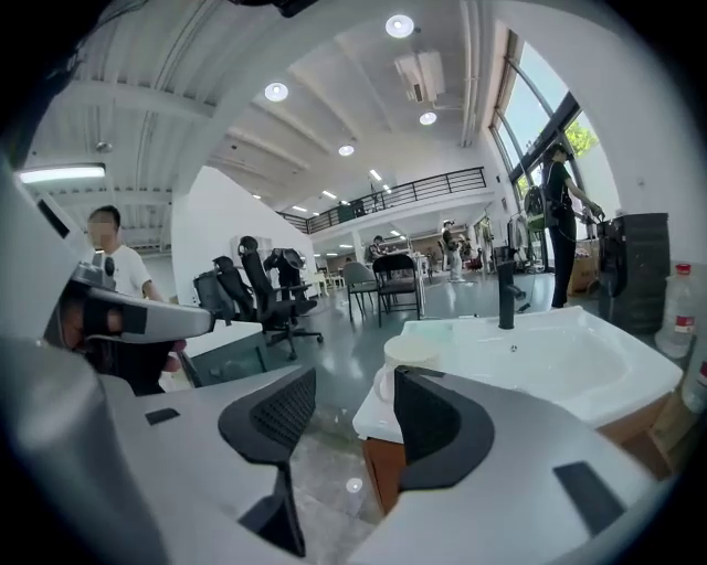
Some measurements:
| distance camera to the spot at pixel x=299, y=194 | 6.6 meters. |
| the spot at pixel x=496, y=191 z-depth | 3.7 meters. |
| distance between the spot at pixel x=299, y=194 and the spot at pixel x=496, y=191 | 7.3 meters. |
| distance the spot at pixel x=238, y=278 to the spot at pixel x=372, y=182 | 5.8 meters. |
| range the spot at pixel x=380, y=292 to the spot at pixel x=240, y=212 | 3.6 meters. |
